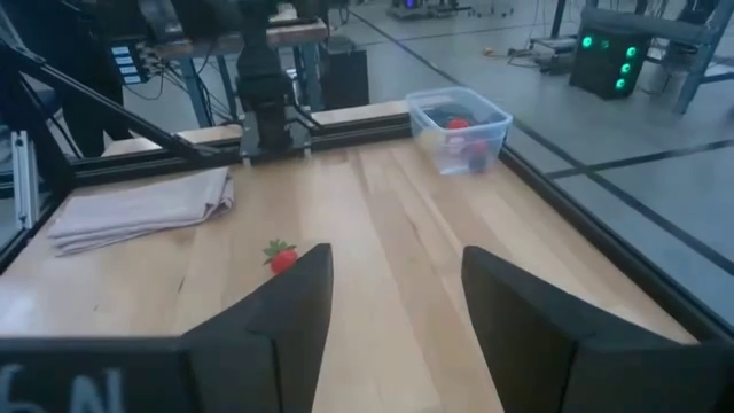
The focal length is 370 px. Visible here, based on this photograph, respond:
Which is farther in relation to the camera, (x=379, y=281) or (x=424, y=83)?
(x=424, y=83)

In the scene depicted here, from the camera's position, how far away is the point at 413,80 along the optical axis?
3.437m

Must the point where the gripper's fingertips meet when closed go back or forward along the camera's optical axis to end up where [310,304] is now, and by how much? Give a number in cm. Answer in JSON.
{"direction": "back", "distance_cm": 3.3}

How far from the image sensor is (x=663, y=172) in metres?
2.053

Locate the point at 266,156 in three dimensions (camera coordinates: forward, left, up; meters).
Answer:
(0.643, 0.171, 0.083)

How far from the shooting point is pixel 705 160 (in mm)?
2135

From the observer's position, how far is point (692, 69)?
251.6 centimetres

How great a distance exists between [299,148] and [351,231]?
0.757 ft

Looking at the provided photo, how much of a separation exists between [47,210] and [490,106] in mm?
713

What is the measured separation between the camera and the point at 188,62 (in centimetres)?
176.0

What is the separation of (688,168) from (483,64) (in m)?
2.221

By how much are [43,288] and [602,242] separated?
0.653 meters

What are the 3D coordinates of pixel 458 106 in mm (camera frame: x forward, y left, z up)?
(673, -165, 178)

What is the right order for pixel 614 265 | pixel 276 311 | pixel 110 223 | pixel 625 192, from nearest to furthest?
pixel 276 311
pixel 614 265
pixel 110 223
pixel 625 192

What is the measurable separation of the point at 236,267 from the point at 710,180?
8.217 feet

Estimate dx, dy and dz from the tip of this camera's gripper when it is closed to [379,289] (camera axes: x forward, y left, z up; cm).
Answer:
(29.3, -0.3, -7.2)

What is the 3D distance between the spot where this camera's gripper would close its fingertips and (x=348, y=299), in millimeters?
296

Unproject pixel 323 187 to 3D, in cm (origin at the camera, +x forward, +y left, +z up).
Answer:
(57.8, 6.5, 2.7)

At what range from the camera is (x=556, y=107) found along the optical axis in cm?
286.8

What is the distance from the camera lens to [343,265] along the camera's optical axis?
436 millimetres

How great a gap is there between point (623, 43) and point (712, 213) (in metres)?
1.613

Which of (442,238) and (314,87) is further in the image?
(314,87)

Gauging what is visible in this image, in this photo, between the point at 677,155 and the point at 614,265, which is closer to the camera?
the point at 614,265

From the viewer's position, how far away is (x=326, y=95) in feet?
8.101

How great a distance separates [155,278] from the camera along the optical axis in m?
0.438

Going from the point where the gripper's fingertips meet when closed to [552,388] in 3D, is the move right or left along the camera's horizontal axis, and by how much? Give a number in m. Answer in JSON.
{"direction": "right", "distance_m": 0.023}

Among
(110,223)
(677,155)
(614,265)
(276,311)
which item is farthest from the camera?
(677,155)
